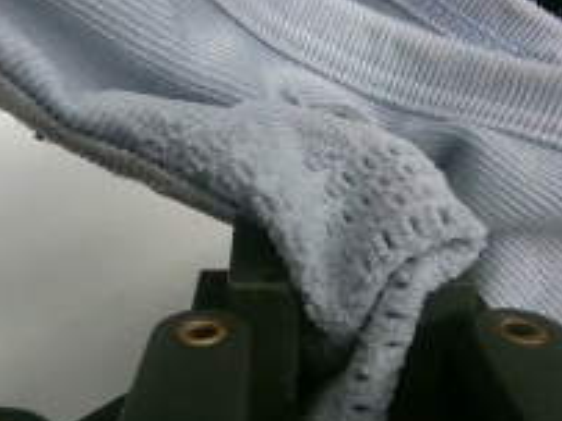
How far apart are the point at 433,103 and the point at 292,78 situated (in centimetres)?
2.7

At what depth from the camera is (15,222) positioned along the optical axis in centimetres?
24.1

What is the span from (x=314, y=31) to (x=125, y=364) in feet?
0.515

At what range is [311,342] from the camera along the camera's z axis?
0.086m

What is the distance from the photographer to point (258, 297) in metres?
0.080

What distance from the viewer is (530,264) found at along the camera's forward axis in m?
0.110

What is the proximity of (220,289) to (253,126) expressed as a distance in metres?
0.025

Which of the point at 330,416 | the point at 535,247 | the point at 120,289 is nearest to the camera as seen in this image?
the point at 330,416

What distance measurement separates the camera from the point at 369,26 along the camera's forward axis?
0.381 ft

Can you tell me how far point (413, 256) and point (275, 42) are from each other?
5.1 centimetres

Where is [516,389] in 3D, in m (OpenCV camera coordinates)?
(0.025, 0.019, 0.064)

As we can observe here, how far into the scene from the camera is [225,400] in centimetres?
6.1

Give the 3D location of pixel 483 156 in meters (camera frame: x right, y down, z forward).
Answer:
(0.036, -0.010, 0.107)

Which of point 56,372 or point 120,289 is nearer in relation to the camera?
point 56,372

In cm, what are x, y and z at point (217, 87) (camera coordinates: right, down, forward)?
(-1.1, -2.1, 10.5)

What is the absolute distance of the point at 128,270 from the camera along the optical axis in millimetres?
246

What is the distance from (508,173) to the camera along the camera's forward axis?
0.345 feet

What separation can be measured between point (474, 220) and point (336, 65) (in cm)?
4.5

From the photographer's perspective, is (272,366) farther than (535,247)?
No

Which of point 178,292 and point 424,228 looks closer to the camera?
point 424,228

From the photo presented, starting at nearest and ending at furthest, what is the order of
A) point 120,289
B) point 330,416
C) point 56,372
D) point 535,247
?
point 330,416 < point 535,247 < point 56,372 < point 120,289

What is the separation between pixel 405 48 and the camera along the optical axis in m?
0.115
